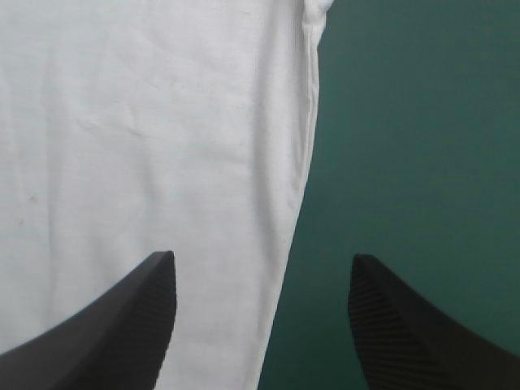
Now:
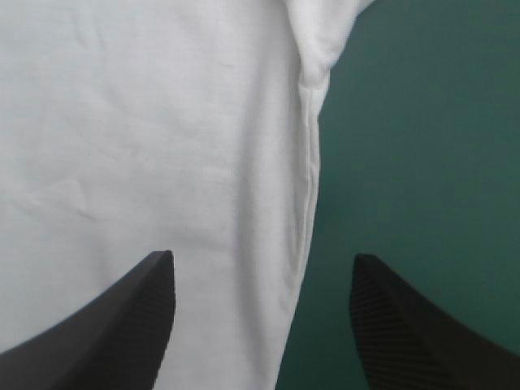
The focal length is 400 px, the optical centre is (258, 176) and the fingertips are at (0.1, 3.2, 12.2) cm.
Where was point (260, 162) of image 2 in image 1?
[272, 87]
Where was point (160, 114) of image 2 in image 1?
[193, 51]
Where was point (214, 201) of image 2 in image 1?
[235, 122]
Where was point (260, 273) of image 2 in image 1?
[272, 179]
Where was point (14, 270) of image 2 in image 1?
[77, 176]
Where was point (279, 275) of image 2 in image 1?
[287, 180]
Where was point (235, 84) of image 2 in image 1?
[251, 27]
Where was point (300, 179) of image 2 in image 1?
[303, 101]
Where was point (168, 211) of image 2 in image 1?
[198, 130]
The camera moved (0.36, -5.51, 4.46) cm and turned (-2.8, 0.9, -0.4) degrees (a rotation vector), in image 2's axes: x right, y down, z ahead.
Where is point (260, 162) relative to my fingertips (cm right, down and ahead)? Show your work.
Match in image 1: (272, 87)
Lens distortion: small
With the camera's turn undone = (272, 87) rotated by (2.8, -0.9, 0.4) degrees = (267, 66)
Disparity in y = 66 - 162 = -96 px
Pixels from centre = 66 - 176 = -110 px
Depth = (focal length · move down - pixels from centre · move ahead) / disparity = (400 · (-5.51) - (-110) · 4.46) / (-96) = (-2204 - (-490.6)) / (-96) = -1713.4 / (-96) = 17.8 cm
Right of the camera = (x - centre x) · depth / focal length = (260 - 258) · 17.8 / 400 = 0.1 cm
Down from the camera = (y - centre y) · depth / focal length = (162 - 176) · 17.8 / 400 = -0.6 cm
From the fingertips = (right, down, depth) - fingertips = (0.1, -0.6, 17.8) - (0.1, 3.2, 12.2) = (0.0, -3.8, 5.6) cm
Would closing now pinch that exact spot? no
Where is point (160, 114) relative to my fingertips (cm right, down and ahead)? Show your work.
Match in image 1: (193, 51)
Lens distortion: small
With the camera's turn undone = (193, 51) rotated by (2.8, -0.9, 0.4) degrees = (186, 28)
Disparity in y = 28 - 114 = -86 px
Pixels from centre = 28 - 176 = -148 px
Depth = (focal length · move down - pixels from centre · move ahead) / disparity = (400 · (-5.51) - (-148) · 4.46) / (-86) = (-2204 - (-660.08)) / (-86) = -1543.92 / (-86) = 18.0 cm
Right of the camera = (x - centre x) · depth / focal length = (160 - 258) · 18.0 / 400 = -4.4 cm
Down from the camera = (y - centre y) · depth / focal length = (114 - 176) · 18.0 / 400 = -2.8 cm
From the fingertips = (right, down, depth) - fingertips = (-4.4, -2.8, 18.0) - (0.1, 3.2, 12.2) = (-4.5, -6.0, 5.8) cm
Would closing now pinch that exact spot? no
